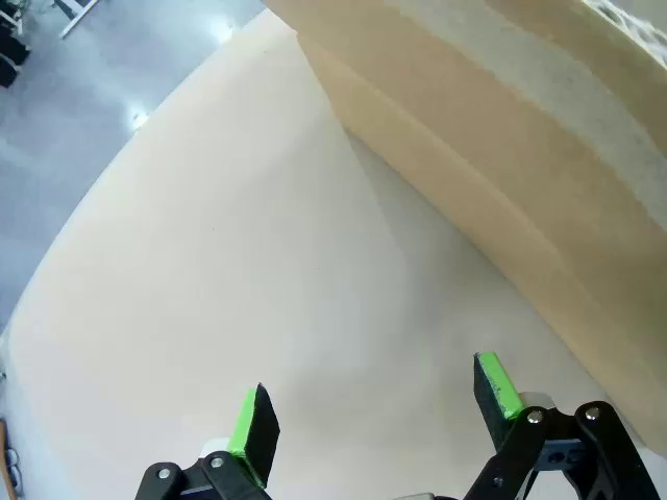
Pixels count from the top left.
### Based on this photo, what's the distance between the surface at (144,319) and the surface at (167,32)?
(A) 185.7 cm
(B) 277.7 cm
A

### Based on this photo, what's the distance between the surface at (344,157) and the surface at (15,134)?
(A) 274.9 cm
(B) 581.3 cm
A

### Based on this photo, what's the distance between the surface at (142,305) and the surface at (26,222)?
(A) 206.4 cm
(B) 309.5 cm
A

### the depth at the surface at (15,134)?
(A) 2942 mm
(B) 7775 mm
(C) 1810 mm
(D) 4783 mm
C

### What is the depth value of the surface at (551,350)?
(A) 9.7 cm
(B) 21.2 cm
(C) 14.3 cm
B

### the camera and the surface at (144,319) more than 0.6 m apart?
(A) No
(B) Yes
A

